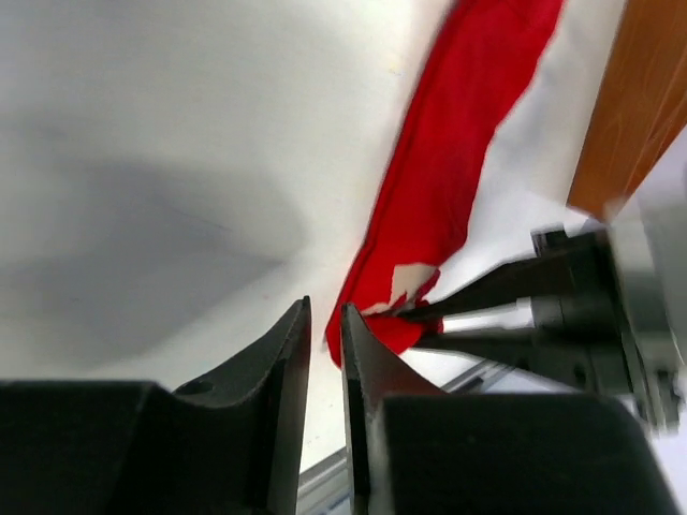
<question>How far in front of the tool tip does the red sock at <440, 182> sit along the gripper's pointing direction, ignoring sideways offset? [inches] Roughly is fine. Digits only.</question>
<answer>4</answer>
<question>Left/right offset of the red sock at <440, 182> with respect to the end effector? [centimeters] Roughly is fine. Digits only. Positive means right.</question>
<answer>6</answer>
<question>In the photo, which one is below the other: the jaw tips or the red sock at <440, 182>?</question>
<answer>the jaw tips</answer>
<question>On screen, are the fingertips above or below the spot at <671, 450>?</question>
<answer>above</answer>
